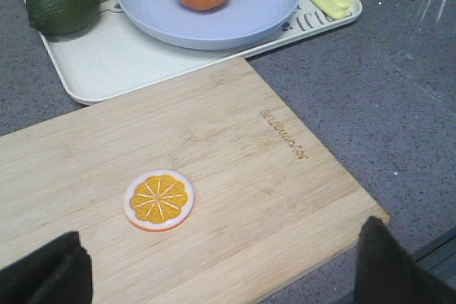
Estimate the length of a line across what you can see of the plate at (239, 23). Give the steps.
Physical size ≈ 16.8 cm
Edge pixels: (135, 25), (281, 25)
Size in the image = 281 − 135 = 146 px
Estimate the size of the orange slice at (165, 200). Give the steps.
Physical size ≈ 5.7 cm
Edge pixels: (123, 200), (193, 200)
Size in the image = 193 − 123 = 70 px
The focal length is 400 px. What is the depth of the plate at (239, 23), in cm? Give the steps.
Depth = focal length × physical size / size in the image = 400 × 16.8 / 146 = 46.0 cm
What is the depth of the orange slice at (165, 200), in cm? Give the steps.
Depth = focal length × physical size / size in the image = 400 × 5.7 / 70 = 32.6 cm
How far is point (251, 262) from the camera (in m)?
0.299
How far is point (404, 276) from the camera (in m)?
0.084
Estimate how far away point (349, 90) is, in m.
0.433
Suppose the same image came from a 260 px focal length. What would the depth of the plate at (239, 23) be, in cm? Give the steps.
Depth = focal length × physical size / size in the image = 260 × 16.8 / 146 = 29.9 cm
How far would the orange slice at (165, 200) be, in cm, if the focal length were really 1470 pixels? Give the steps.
Depth = focal length × physical size / size in the image = 1470 × 5.7 / 70 = 119.7 cm
